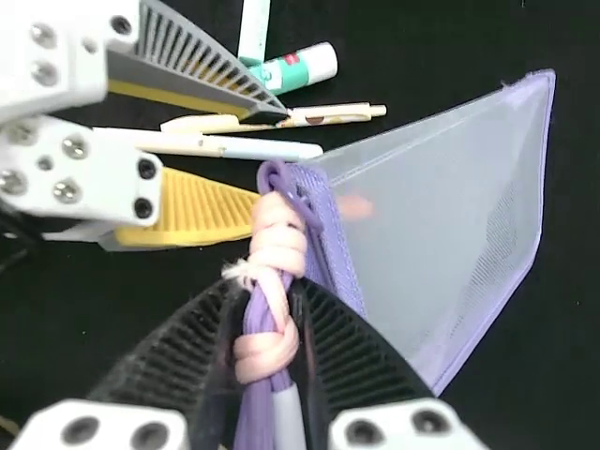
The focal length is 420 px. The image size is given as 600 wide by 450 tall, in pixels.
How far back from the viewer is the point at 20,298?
232 mm

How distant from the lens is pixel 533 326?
11.63 inches

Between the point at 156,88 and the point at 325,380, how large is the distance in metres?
0.109

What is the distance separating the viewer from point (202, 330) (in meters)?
0.095

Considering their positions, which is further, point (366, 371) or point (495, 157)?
point (495, 157)

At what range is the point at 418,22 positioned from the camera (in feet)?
1.004

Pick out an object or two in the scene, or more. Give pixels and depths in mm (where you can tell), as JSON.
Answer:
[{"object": "pale blue pen", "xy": [234, 147], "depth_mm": 258}, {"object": "peach cord", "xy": [272, 248]}]

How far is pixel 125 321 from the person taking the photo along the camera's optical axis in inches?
9.50

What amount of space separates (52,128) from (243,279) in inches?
2.25

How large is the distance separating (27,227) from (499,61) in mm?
327

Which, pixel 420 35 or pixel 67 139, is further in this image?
pixel 420 35

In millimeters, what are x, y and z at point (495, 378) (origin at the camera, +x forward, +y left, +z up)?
(285, -134, -105)

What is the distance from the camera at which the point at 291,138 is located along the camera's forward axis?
0.276 meters

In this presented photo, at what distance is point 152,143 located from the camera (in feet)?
0.807

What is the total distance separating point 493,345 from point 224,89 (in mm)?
248

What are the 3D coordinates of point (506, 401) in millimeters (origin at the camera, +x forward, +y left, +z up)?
(285, -142, -121)

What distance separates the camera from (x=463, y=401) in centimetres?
27.8
